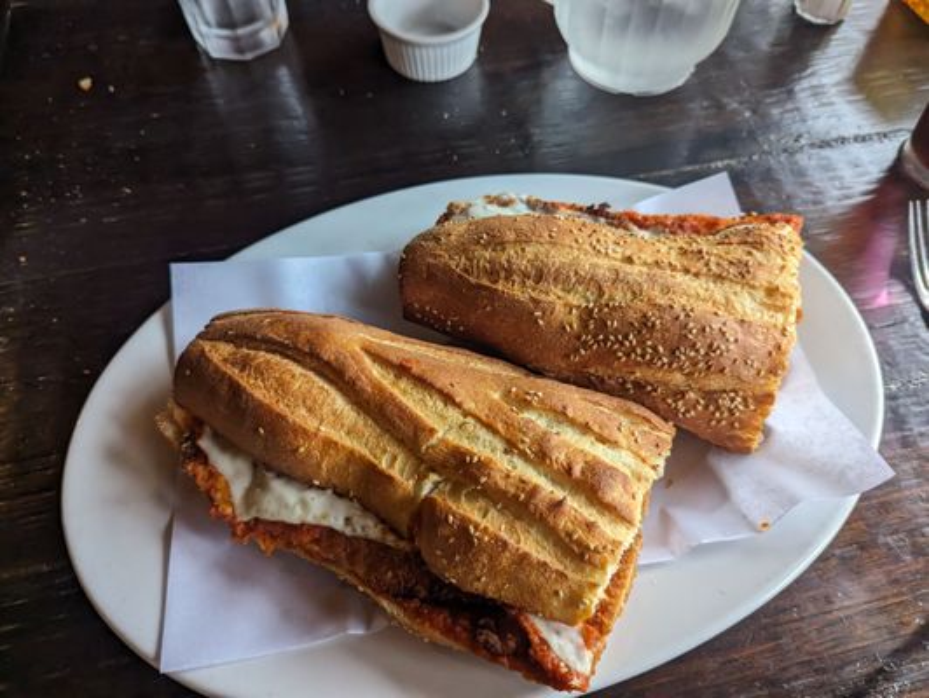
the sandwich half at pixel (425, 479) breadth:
0.098 m
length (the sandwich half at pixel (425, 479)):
0.186 m
